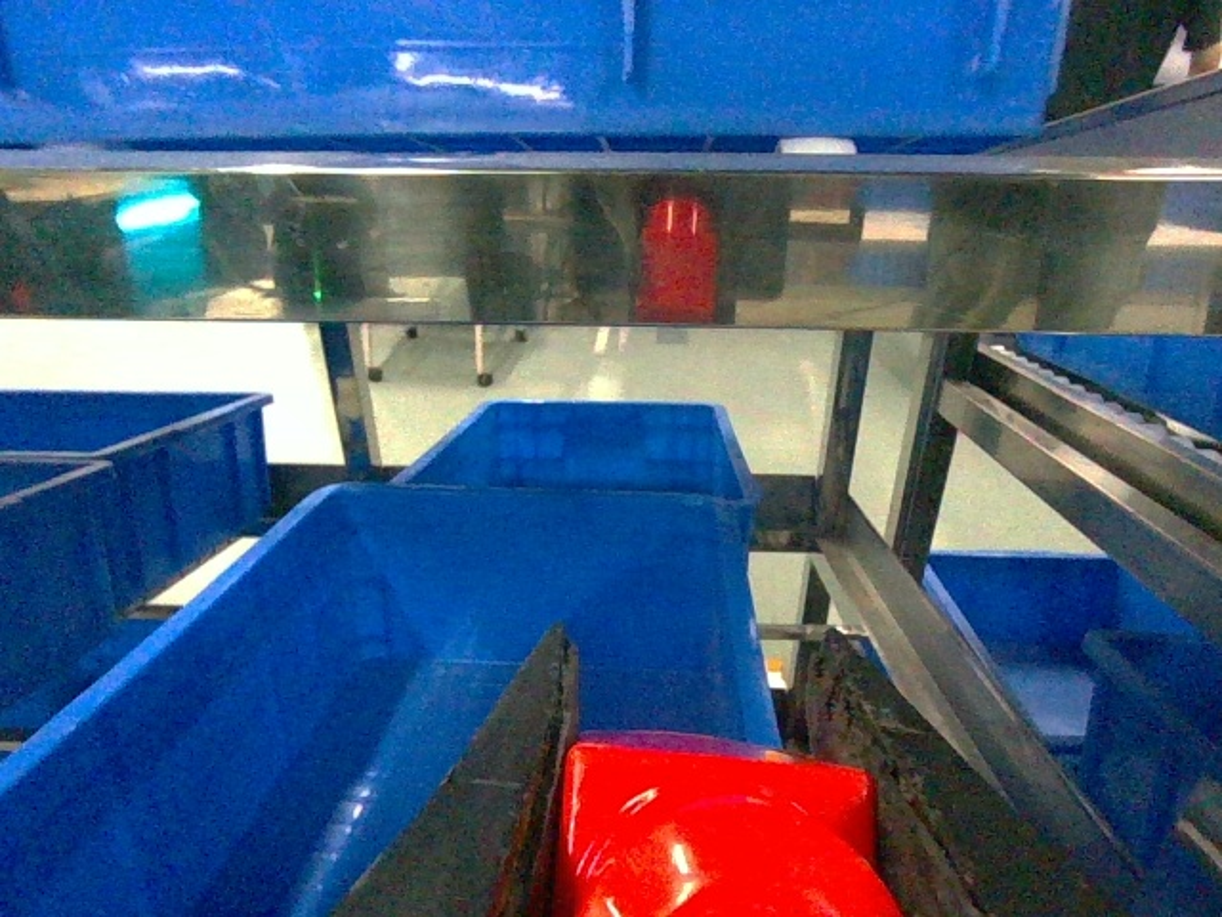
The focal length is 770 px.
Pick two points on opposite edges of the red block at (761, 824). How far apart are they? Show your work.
Actual size: about 3.2 cm
Edge pixels: (560, 824), (873, 824)
Size in pixels = 873 - 560 = 313 px
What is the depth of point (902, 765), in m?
0.071
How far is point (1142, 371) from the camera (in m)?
0.763
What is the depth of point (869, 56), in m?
0.208
